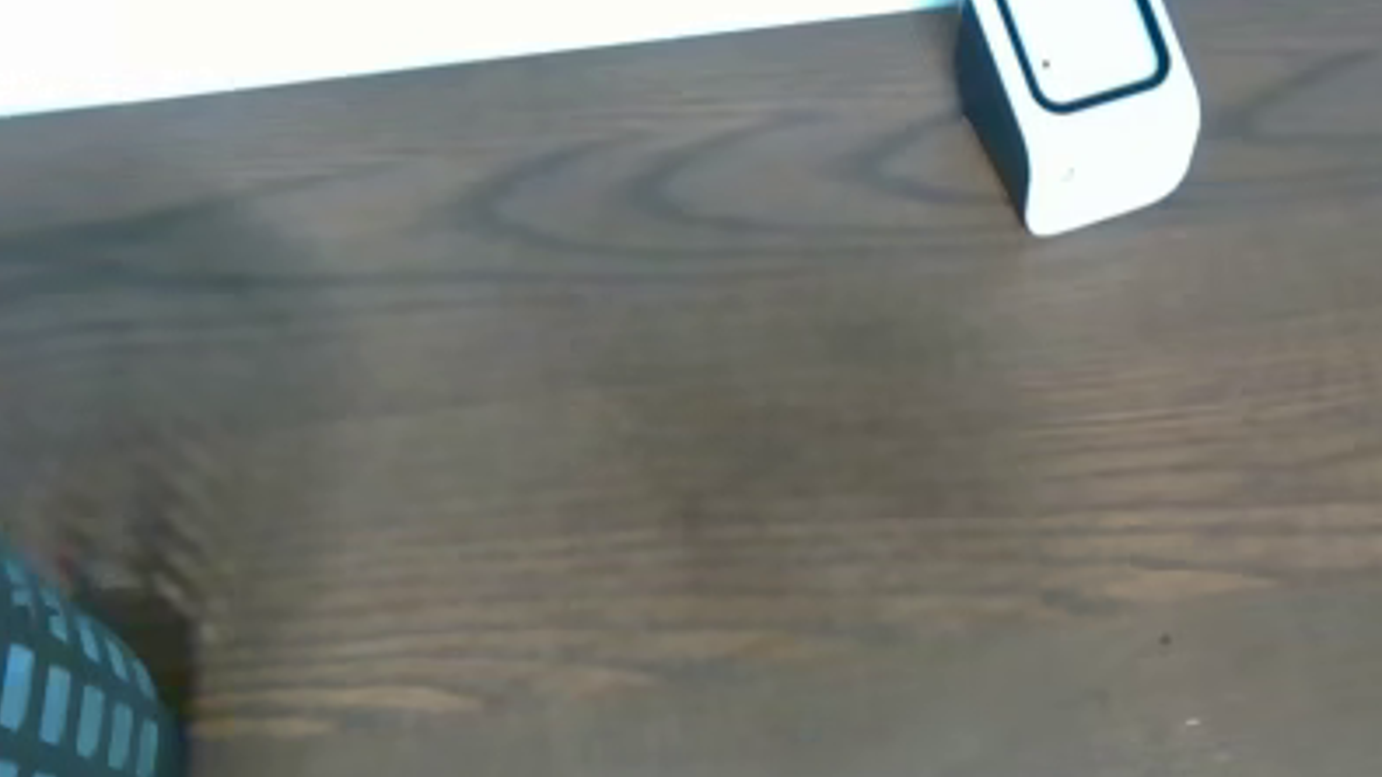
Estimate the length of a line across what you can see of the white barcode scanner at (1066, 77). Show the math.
Real span: about 10.3 cm
Edge pixels: (968, 110), (1177, 40)
Apparent span = sqrt((1177 - 968)^2 + (110 - 40)^2) = 220 px
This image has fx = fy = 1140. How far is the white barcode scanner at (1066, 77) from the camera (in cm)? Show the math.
Distance = focal length * real span / apparent span = 1140 * 10.3 / 220 = 53.4 cm
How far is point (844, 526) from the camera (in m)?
0.508
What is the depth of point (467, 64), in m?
0.614
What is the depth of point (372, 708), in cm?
47.4
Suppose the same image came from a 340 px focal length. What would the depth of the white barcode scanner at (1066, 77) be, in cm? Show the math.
Distance = focal length * real span / apparent span = 340 * 10.3 / 220 = 15.9 cm
